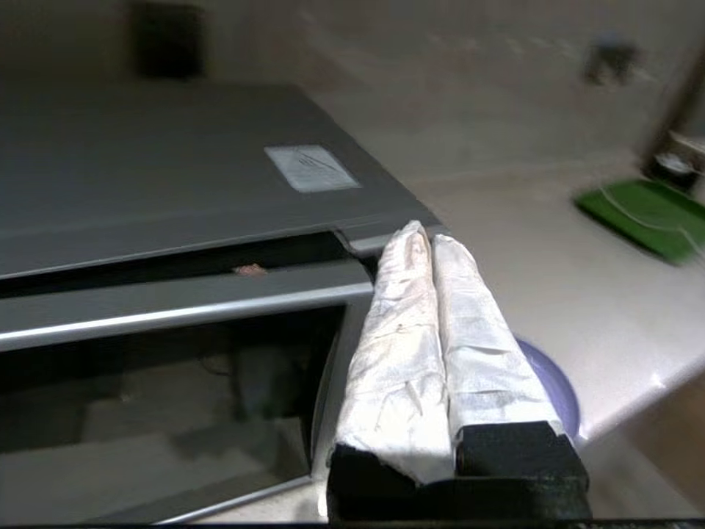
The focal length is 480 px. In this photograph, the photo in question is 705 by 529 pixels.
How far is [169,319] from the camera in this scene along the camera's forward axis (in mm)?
295

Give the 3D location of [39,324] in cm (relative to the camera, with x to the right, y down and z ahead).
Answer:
(-17.5, 3.4, 27.7)

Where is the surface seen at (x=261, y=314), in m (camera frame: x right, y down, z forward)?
(-0.060, 0.034, 0.323)

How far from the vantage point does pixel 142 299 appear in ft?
0.99

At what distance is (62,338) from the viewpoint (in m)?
0.28

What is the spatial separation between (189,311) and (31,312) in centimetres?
8.4

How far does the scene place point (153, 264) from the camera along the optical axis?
12.95 inches

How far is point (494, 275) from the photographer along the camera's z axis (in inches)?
31.77

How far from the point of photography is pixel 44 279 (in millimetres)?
302

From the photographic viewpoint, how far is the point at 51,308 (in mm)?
287

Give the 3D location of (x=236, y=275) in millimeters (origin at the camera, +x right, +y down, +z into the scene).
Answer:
(-80, 7, 337)

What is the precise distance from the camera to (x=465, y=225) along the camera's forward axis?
910 mm

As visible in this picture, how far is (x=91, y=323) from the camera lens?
0.28m
